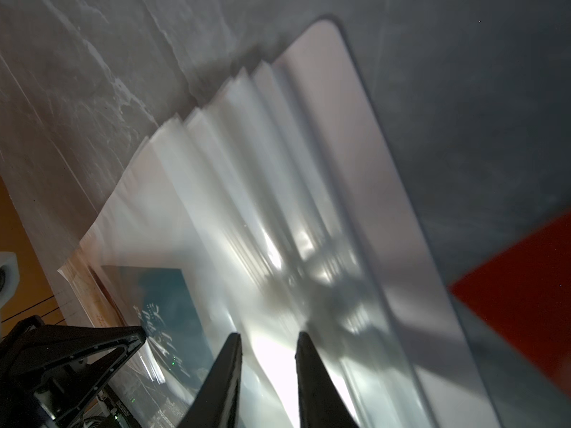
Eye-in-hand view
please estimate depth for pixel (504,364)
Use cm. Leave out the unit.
7.3
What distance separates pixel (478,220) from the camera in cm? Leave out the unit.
6.5
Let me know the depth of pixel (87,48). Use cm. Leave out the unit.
13.2
